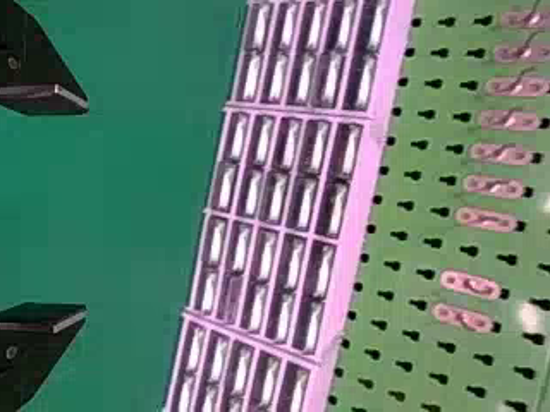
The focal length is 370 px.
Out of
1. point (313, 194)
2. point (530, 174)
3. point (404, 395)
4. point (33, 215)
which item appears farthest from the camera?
point (404, 395)

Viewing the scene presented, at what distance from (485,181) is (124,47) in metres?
0.527

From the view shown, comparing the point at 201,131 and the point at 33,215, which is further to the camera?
the point at 201,131

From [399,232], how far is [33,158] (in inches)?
20.53

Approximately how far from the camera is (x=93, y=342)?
0.463 m

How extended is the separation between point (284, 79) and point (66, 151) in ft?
1.019

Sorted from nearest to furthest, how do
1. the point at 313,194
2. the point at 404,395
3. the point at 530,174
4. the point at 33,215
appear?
the point at 33,215 < the point at 313,194 < the point at 530,174 < the point at 404,395

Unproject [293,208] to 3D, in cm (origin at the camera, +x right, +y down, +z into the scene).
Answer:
(2.4, 0.4, 52.3)

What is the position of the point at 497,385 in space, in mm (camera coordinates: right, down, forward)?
(316, 257, 545)

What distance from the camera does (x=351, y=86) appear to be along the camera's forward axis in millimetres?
508

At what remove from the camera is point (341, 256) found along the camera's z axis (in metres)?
0.504

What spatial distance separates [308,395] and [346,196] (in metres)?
0.268

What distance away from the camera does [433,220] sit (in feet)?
1.941

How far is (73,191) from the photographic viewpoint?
0.401 meters

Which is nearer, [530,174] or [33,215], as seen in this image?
[33,215]

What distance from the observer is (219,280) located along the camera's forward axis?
1.835ft

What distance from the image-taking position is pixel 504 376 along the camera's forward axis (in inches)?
21.38

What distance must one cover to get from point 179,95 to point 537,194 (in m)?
0.517

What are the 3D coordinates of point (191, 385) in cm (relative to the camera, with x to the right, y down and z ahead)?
(-12.9, 27.7, 56.0)

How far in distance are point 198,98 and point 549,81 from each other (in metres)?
0.496

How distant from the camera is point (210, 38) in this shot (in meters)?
0.520

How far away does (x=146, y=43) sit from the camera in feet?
1.433
